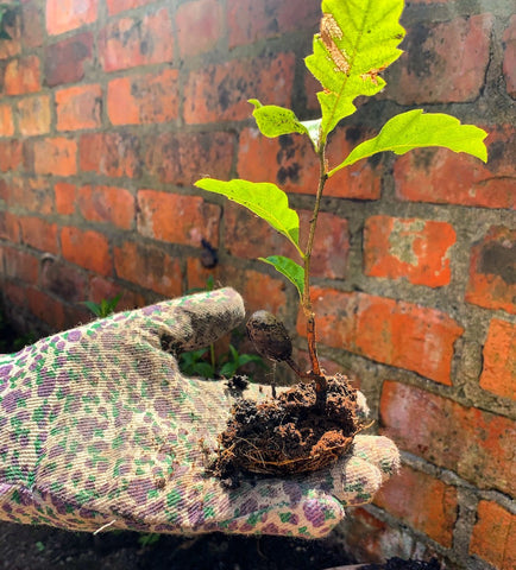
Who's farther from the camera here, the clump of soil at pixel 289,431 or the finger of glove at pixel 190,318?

the finger of glove

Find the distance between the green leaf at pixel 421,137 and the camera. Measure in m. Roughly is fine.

0.31 m

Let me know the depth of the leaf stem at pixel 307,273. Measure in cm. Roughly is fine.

33 cm

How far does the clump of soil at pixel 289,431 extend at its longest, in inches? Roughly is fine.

3 in

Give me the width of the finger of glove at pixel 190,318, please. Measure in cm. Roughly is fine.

3 cm

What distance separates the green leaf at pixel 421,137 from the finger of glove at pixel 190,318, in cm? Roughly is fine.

17 cm

